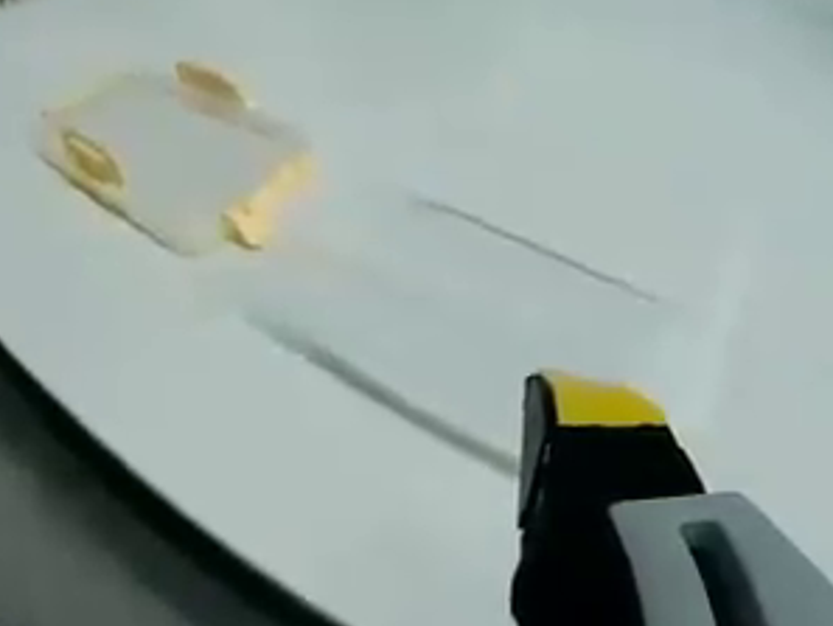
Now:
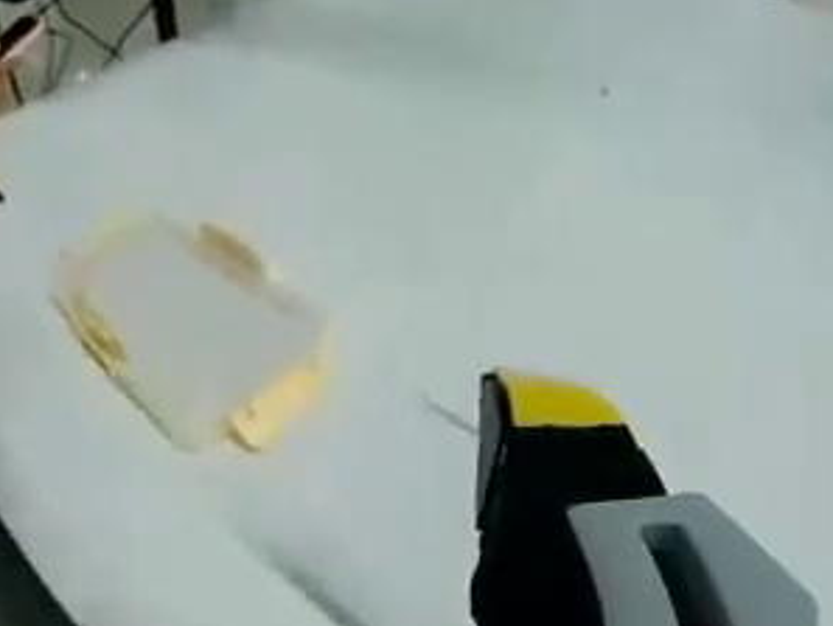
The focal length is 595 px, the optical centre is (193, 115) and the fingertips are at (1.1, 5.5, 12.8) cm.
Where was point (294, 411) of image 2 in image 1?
[288, 212]
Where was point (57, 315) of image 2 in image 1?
[43, 165]
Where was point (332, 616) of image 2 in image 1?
[349, 382]
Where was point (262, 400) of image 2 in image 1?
[257, 202]
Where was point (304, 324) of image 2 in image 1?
[286, 143]
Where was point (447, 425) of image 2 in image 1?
[442, 215]
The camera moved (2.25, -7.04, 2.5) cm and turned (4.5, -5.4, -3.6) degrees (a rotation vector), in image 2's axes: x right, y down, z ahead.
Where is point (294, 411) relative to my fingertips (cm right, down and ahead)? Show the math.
In image 1: (288, 212)
Lens distortion: too large to triangulate
Estimated depth ~ 26.9 cm
Right of the camera ~ 5.1 cm
Down from the camera ~ 14.8 cm
Offset = (right, down, depth) - fingertips = (5.1, 14.8, 26.9) - (1.1, 5.5, 12.8) = (4.0, 9.3, 14.1) cm
Would closing now pinch that exact spot? no
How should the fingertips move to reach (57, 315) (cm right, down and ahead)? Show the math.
In image 1: (43, 165)
Lens distortion: too large to triangulate
Estimated depth ~ 35.9 cm
Right of the camera ~ -8.7 cm
Down from the camera ~ 12.8 cm
Offset = (right, down, depth) - fingertips = (-8.7, 12.8, 35.9) - (1.1, 5.5, 12.8) = (-9.8, 7.3, 23.1) cm
Would closing now pinch that exact spot? no
